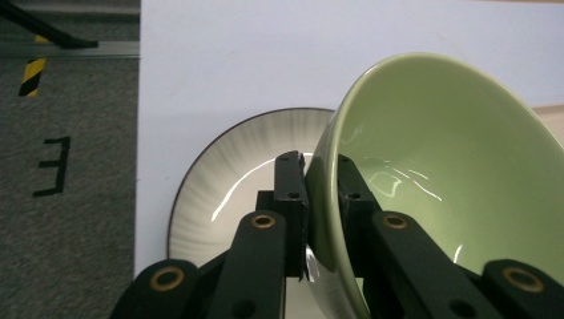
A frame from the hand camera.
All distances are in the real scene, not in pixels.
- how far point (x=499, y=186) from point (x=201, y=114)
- 7.8 inches or so.
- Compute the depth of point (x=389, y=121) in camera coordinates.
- That's 5.0 inches.
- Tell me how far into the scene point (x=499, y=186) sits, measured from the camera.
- Roughly 5.1 inches.
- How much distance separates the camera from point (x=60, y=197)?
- Close to 29.8 inches.
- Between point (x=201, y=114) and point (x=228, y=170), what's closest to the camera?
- Point (x=228, y=170) is nearer.
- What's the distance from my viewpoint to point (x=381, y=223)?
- 2.7 inches, roughly.
